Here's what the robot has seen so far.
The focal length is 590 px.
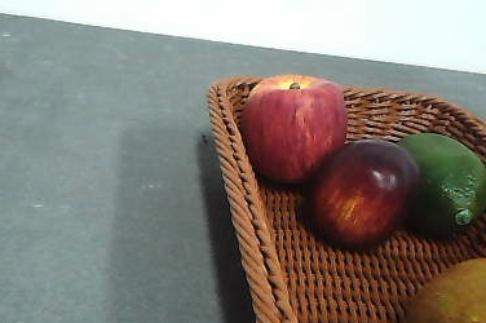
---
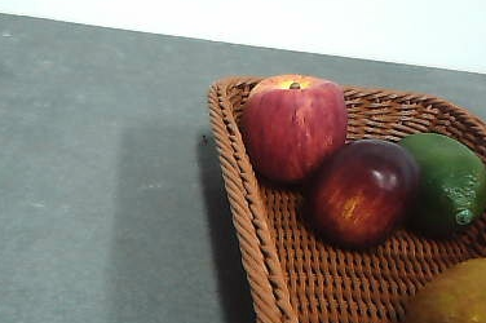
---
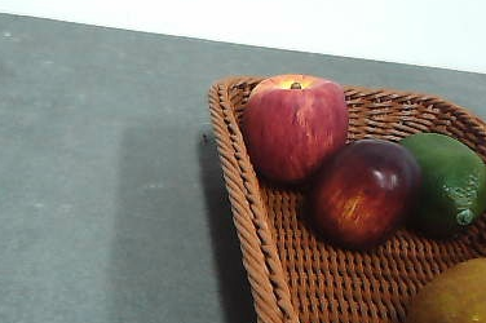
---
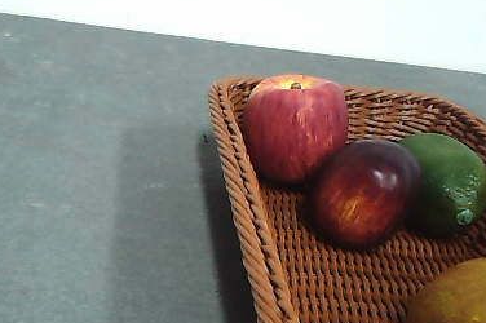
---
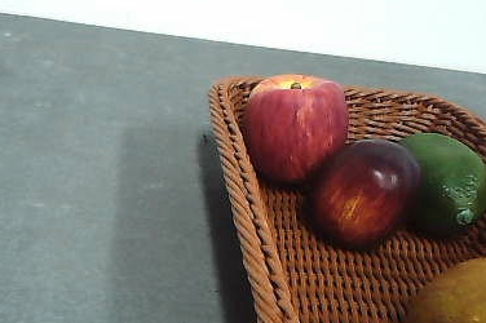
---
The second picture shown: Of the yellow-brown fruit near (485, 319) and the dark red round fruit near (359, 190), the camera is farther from the dark red round fruit.
